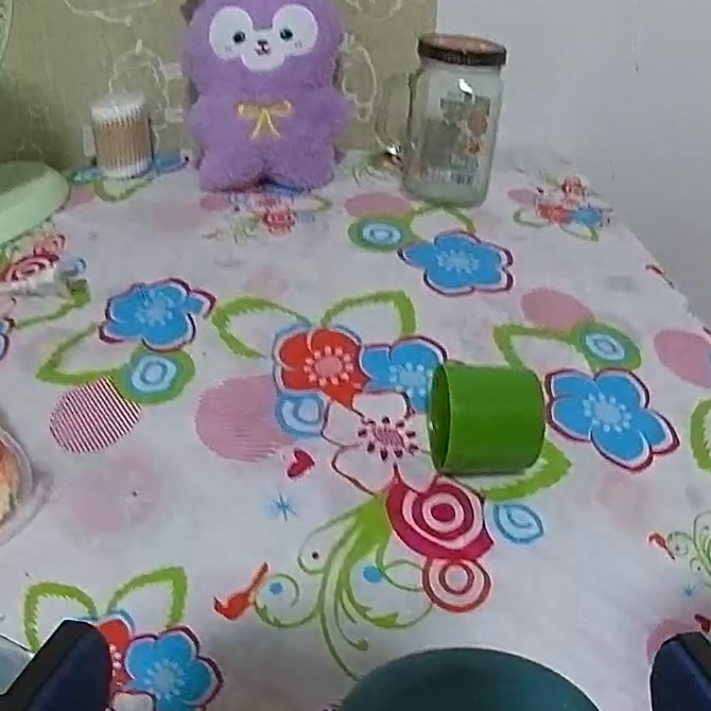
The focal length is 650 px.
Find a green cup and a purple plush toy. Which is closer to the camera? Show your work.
Green cup: at (485, 411), depth ≈ 29.0 cm
Purple plush toy: at (261, 47), depth ≈ 46.4 cm
Depths: 29.0 < 46.4
Closer: green cup
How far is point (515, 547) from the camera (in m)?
0.29
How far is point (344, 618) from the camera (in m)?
0.26
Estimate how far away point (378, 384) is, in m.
0.36
